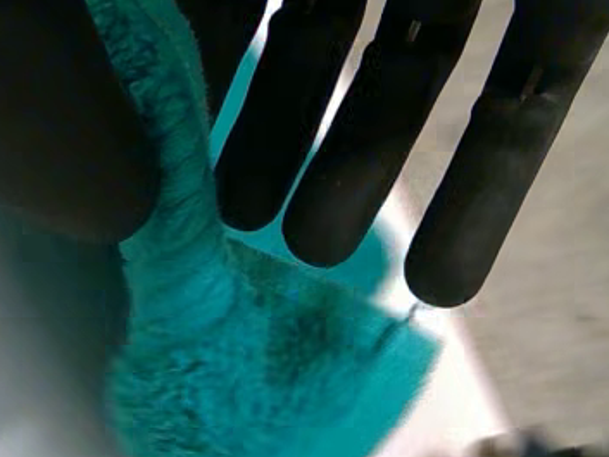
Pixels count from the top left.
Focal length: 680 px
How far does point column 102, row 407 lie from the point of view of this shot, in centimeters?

About 22.1 centimeters.

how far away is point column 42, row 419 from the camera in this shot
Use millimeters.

About 197 millimeters.

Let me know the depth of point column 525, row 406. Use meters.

About 0.659 meters.

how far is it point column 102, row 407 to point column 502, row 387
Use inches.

About 20.6 inches.

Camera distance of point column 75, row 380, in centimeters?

About 21.6 centimeters.

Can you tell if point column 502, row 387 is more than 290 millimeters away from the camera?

Yes.

